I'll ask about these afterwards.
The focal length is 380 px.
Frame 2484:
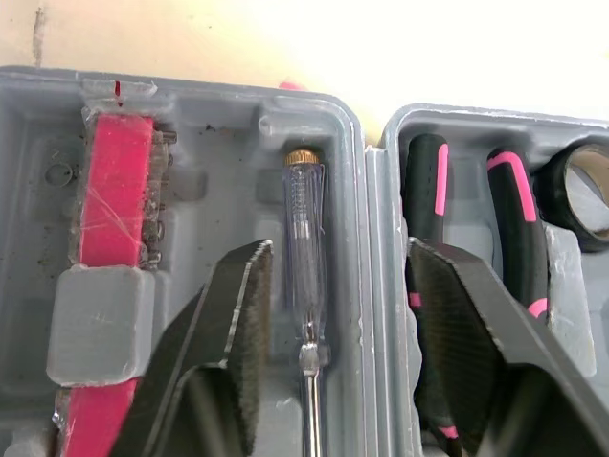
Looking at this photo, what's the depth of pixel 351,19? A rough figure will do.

15 centimeters

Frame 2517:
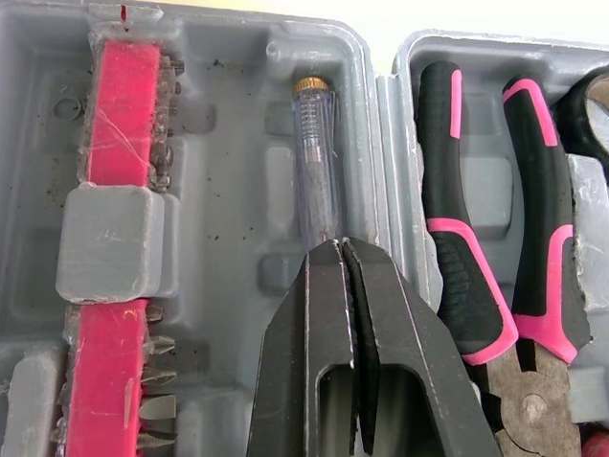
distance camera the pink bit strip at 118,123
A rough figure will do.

10 centimeters

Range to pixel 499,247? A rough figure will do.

12 centimeters

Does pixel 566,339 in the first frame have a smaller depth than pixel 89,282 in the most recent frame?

no

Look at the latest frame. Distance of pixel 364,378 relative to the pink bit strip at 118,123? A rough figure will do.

9 centimeters

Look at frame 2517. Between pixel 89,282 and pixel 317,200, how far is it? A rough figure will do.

6 centimeters

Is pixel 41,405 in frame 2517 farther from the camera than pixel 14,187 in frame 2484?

no

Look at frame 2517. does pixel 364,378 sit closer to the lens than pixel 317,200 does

yes

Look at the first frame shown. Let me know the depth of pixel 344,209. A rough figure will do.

12 centimeters

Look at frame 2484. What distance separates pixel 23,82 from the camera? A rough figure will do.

11 centimeters

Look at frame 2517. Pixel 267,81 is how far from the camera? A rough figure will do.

12 centimeters

